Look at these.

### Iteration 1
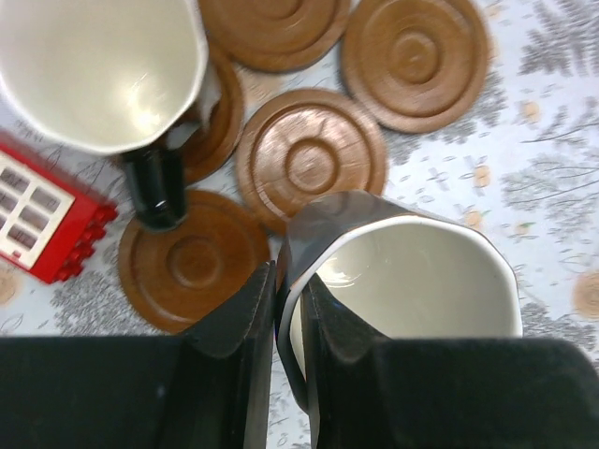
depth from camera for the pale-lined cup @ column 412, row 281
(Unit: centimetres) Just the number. 17.2
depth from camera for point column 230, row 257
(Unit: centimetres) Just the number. 26.6
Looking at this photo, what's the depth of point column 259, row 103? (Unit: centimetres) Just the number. 26.4

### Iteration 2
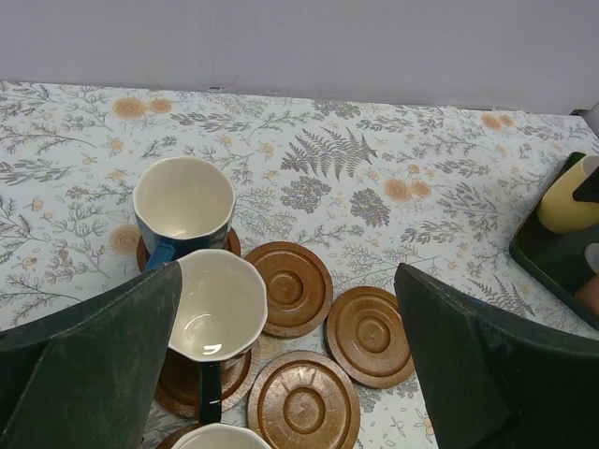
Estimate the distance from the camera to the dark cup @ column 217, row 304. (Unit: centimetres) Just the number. 28.4

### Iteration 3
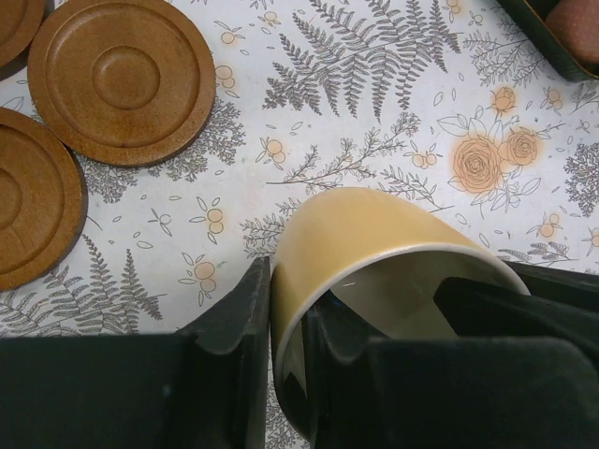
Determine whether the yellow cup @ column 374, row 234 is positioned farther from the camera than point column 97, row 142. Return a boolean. False
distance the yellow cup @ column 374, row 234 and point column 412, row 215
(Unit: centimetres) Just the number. 2.6
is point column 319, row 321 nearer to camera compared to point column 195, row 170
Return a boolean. True
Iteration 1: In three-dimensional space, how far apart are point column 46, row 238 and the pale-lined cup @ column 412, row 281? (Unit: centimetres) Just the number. 22.2
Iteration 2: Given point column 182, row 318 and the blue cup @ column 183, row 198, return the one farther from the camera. blue cup @ column 183, row 198

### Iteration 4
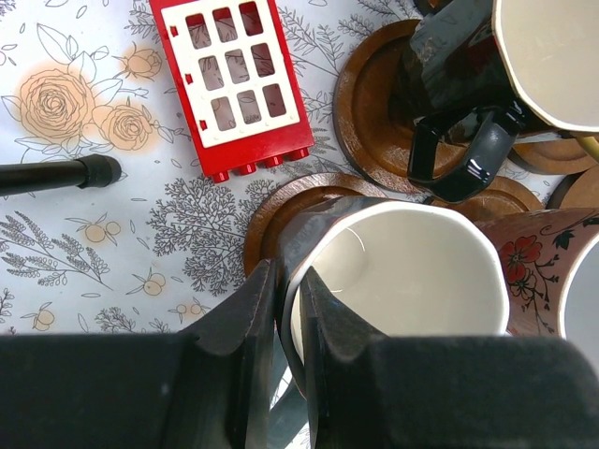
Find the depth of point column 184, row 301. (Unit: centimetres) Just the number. 23.4
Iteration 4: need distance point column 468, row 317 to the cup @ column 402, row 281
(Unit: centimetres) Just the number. 4.2
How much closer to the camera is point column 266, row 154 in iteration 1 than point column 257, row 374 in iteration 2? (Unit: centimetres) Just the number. 9.5
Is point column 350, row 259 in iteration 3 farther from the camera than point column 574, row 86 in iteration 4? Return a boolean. False
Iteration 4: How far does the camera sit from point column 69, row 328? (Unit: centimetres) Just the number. 22.5
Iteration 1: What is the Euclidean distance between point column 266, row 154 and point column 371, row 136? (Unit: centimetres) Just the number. 7.6
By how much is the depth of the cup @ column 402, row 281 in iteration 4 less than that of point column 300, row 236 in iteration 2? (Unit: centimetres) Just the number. 26.7
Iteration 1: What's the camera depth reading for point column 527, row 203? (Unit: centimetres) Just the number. 28.8
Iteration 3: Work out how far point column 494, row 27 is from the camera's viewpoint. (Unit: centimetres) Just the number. 27.8
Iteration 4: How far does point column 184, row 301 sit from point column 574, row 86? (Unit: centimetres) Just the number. 22.3
